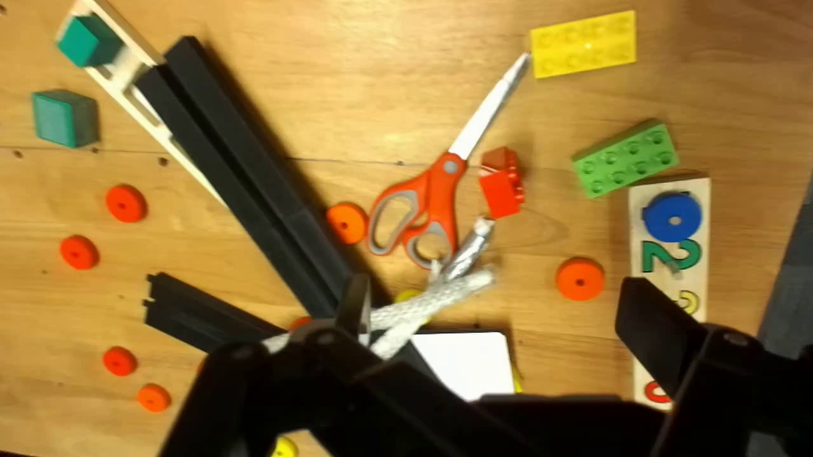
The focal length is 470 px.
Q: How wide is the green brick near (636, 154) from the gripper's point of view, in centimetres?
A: ~3.6 centimetres
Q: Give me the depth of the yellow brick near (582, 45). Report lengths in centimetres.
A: ~30.8 centimetres
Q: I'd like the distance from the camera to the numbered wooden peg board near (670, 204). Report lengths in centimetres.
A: ~33.9 centimetres
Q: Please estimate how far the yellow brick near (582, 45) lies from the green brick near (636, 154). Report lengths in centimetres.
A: ~8.5 centimetres
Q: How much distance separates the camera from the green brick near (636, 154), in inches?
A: ~12.9 inches
